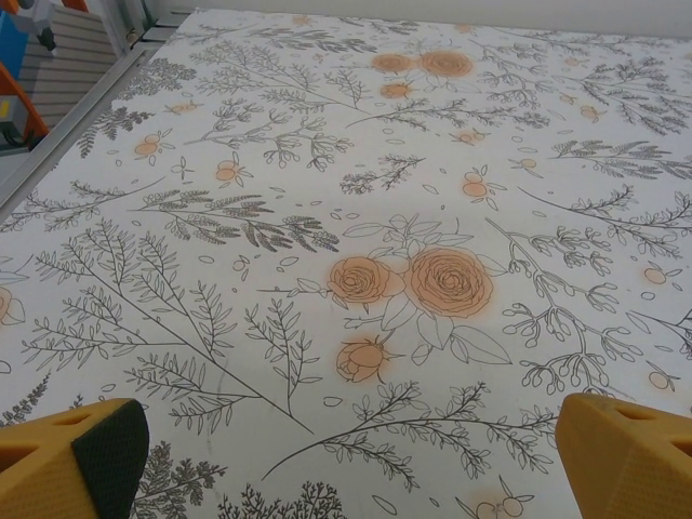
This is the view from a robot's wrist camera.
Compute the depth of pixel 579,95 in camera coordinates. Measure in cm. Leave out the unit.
29.3
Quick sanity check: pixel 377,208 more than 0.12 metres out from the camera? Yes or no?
yes
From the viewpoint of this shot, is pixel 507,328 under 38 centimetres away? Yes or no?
yes
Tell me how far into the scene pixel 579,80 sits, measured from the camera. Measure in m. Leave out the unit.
0.305
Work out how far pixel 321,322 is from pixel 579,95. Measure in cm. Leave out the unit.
24.9
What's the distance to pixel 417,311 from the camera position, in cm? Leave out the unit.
18.5
